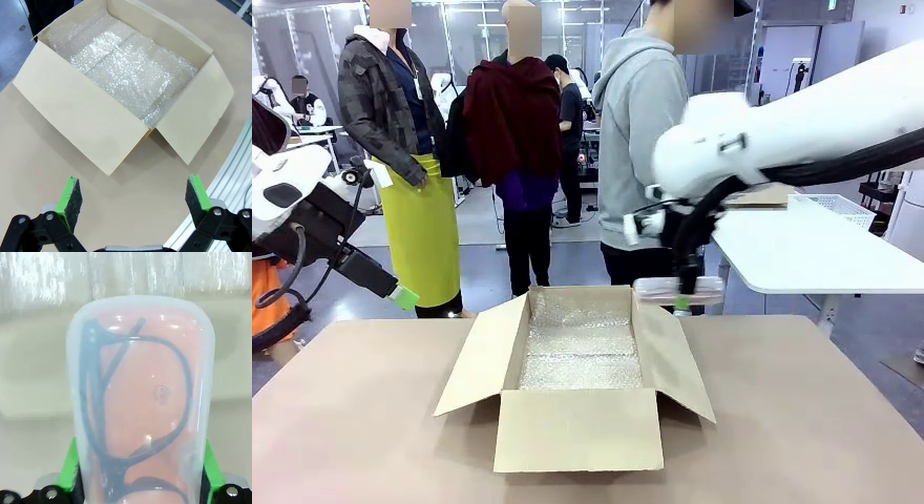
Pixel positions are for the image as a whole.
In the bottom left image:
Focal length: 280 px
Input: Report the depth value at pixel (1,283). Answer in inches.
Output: 10.9 inches.
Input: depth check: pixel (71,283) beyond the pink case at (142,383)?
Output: Yes.
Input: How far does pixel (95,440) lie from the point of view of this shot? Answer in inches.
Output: 4.7 inches.
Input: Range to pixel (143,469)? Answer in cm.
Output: 12.0 centimeters.
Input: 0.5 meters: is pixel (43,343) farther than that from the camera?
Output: No.
